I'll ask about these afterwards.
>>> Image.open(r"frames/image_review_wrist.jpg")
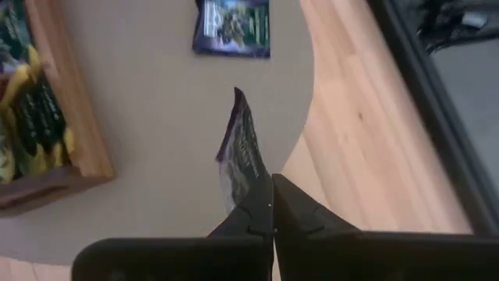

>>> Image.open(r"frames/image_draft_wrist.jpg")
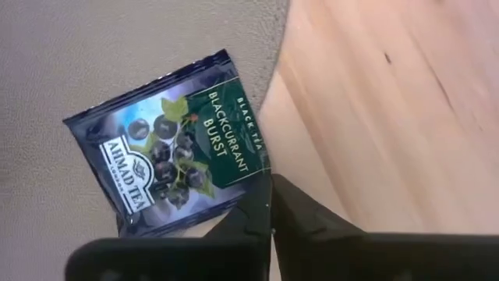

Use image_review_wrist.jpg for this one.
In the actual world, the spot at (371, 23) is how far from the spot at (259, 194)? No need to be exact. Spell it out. two hundred eighty-five millimetres
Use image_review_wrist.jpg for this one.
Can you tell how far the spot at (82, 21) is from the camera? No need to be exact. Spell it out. two hundred thirty-three millimetres
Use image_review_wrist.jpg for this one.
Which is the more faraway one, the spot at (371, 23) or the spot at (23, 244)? the spot at (371, 23)
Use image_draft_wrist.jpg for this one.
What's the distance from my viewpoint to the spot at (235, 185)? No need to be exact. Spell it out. one hundred one millimetres
